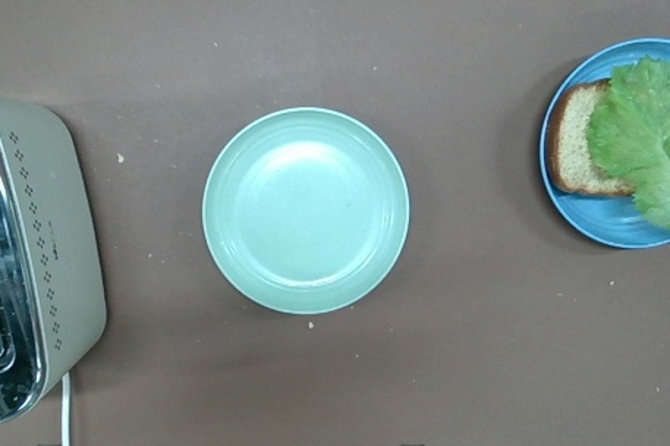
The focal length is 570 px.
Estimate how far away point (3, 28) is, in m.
0.55
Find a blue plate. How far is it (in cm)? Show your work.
Location: (305, 195)
Edge pixels: (305, 107), (305, 313)
Span in pixels = 313 - 107 = 206 px
Real span ≈ 19.9 cm
Depth = focal length · real span / span in pixels = 570 · 19.9 / 206 = 55.1 cm
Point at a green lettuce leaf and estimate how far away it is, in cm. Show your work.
Location: (651, 104)
Edge pixels: (644, 57), (646, 217)
Span in pixels = √((646 - 644)² + (217 - 57)²) = 160 px
Real span ≈ 14.5 cm
Depth = focal length · real span / span in pixels = 570 · 14.5 / 160 = 51.7 cm
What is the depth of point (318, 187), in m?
0.56
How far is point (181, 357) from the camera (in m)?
0.59
